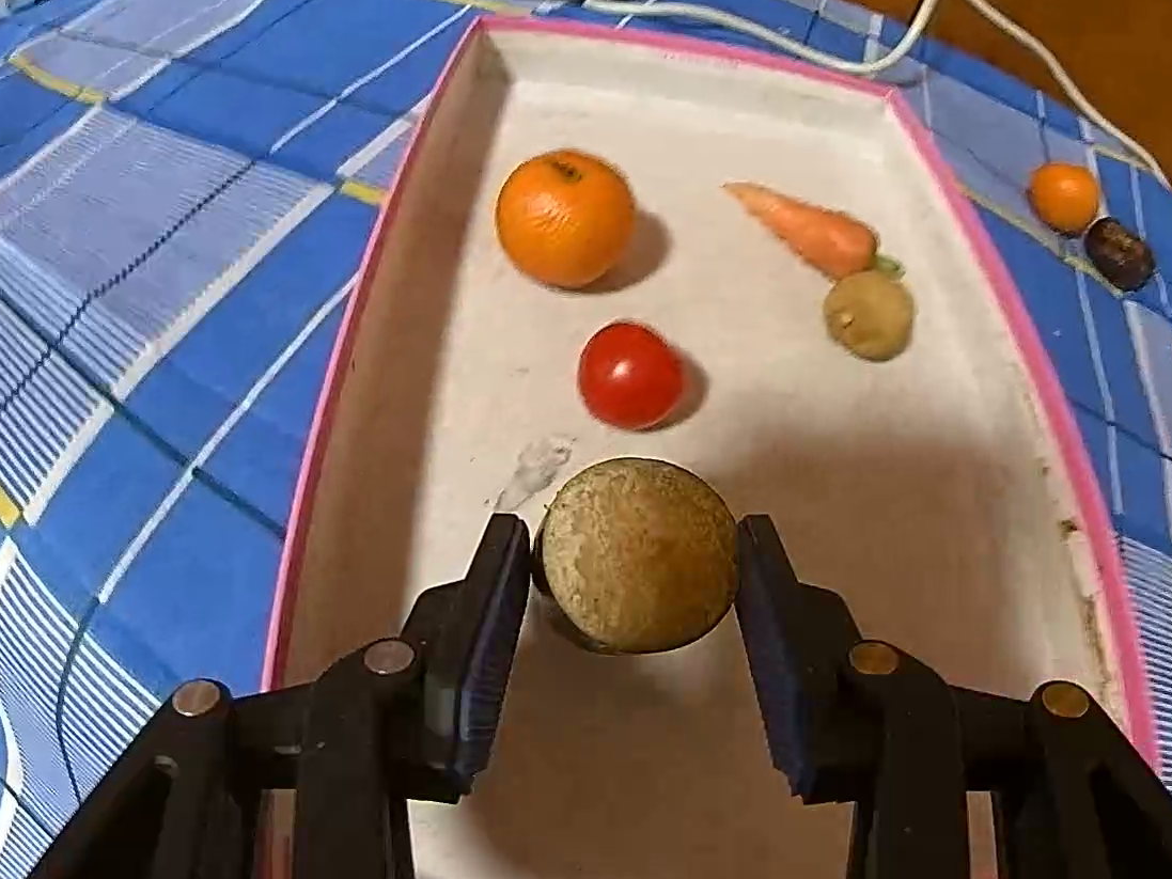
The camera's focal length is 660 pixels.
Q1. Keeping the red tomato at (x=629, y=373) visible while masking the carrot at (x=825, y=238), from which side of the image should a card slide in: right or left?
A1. Right.

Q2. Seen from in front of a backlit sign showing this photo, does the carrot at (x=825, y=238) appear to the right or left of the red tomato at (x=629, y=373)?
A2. Right.

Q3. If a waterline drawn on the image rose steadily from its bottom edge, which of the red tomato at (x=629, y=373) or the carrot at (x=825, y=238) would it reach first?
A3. The red tomato.

